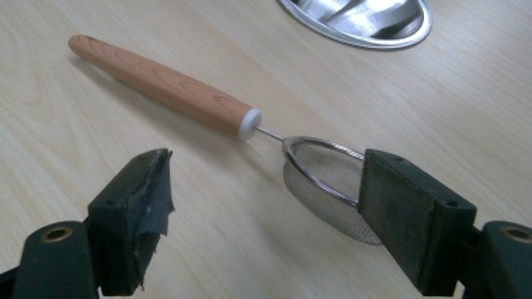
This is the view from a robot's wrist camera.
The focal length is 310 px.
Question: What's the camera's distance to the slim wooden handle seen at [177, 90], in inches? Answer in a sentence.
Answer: From the lens, the slim wooden handle seen at [177, 90] is about 6 in away.

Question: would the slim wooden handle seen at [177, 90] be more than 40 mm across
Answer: No

